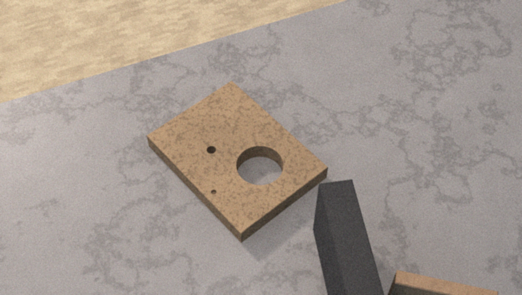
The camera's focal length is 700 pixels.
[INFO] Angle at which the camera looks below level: 55°
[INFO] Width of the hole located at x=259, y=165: 1.7 inches
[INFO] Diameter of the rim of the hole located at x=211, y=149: 0.3 inches
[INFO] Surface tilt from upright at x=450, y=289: 90°
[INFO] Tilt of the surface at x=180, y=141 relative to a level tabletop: 0°
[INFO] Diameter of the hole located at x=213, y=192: 0.2 inches
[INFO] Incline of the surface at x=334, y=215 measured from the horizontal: 0°
